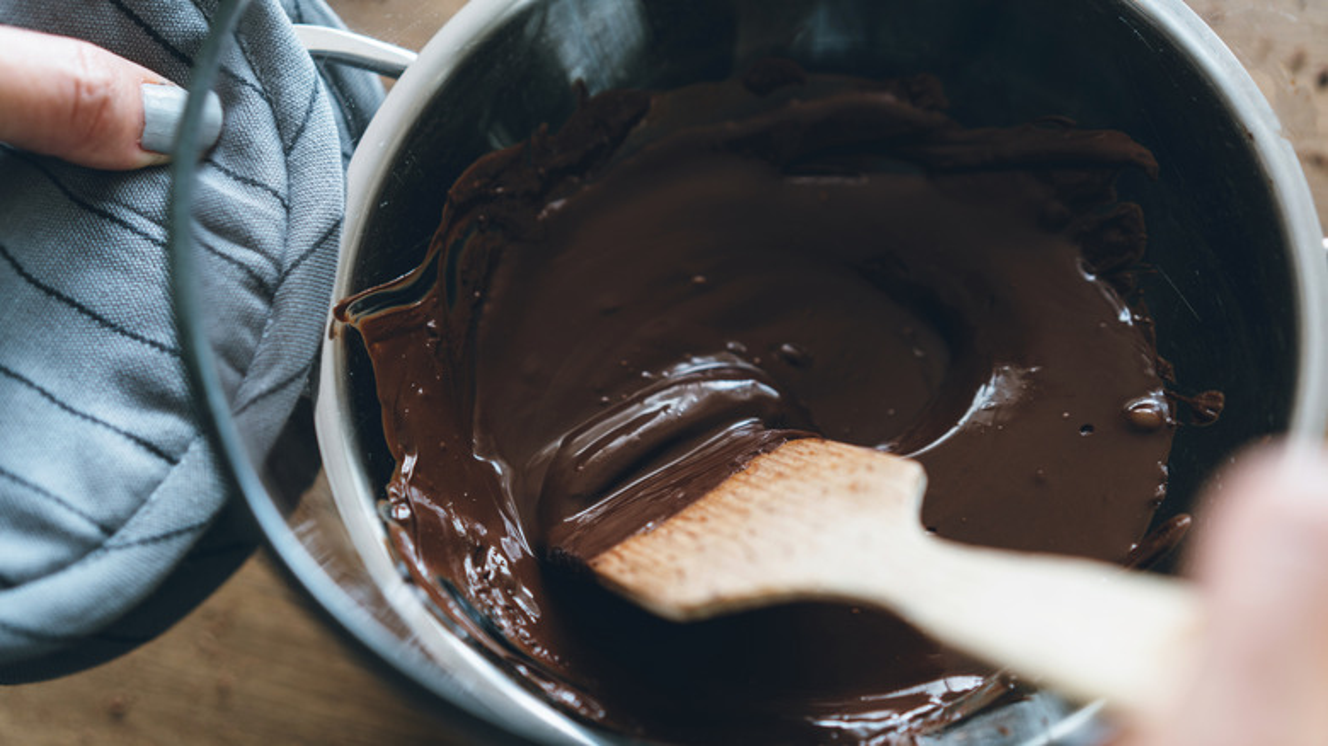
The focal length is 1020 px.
distance from the pot handle at <354, 50> to the wooden spoon head at <770, 530> is roughly 125 millimeters
The range from the camera to the spot at pixel <828, 503> is 182 millimeters.
The depth gap between the wooden spatula at <911, 573> and the farther pot handle at <354, 50> is 33 millimeters.
From the lens, the wooden spoon head at <770, 530> is about 182 millimeters away.
The distance from the spot at pixel <91, 421> to the wooden spatula at <911, 573> is 149 millimeters.
Looking through the camera, the spot at pixel <1259, 172> is about 192 millimeters away.
Along the camera's viewing axis, the spot at pixel <271, 46> is 189 millimeters out.
